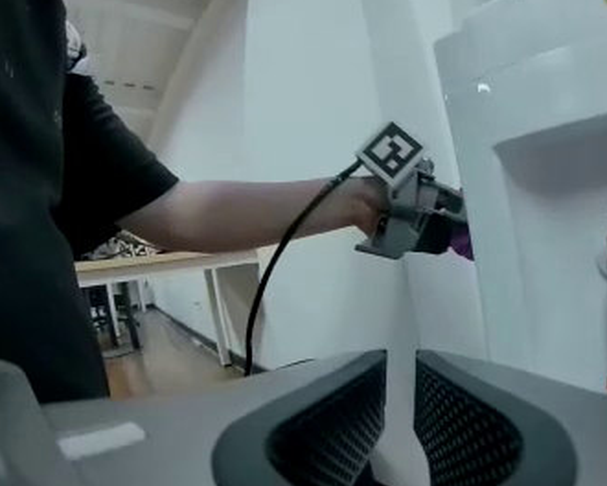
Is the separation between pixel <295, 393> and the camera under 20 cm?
yes
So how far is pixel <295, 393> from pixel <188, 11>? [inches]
114.9 in
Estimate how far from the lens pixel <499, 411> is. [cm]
5.3 cm
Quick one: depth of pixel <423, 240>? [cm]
30.5 cm
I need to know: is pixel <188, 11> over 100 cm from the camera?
yes
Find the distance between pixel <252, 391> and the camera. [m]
0.082 m
